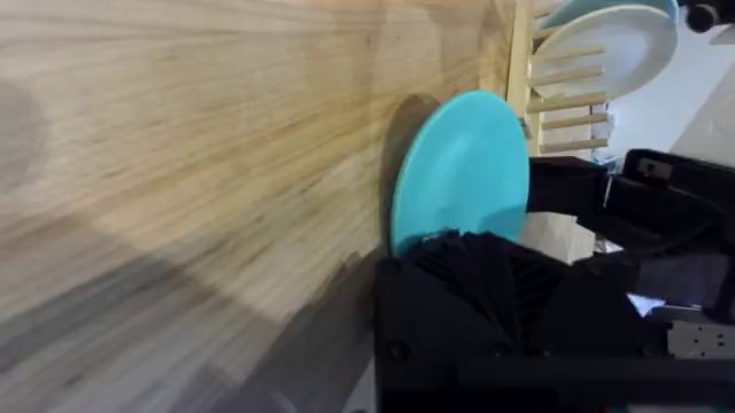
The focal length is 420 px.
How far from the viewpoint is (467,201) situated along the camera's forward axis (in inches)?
8.28

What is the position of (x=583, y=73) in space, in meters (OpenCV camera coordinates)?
(0.200, -0.125, 0.381)

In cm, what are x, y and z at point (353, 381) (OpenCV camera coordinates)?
(-0.4, 6.5, 16.0)

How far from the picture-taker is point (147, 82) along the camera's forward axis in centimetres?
9.3

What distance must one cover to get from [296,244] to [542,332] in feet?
0.254

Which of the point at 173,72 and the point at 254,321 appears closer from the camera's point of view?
the point at 173,72

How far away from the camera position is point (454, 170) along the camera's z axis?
0.205 metres

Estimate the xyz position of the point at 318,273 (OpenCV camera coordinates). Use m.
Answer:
(-0.016, 0.022, 0.143)

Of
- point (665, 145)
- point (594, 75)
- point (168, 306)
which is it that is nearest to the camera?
point (168, 306)

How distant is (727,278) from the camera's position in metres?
0.222

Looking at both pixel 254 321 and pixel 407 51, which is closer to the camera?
pixel 254 321

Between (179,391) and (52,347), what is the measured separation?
0.031 metres

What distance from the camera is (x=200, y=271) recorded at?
0.104 m

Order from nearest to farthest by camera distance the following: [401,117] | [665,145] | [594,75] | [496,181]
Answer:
[401,117], [496,181], [594,75], [665,145]

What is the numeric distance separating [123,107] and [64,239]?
0.030 meters

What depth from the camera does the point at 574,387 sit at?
0.313ft

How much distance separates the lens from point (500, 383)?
0.098 meters

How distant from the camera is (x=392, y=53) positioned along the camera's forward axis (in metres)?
0.188

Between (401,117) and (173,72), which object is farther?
(401,117)

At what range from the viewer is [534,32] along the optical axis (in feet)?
1.190

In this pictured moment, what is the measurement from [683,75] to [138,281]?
2713 millimetres

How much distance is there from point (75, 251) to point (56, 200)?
1.0cm

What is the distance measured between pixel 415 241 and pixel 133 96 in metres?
0.141
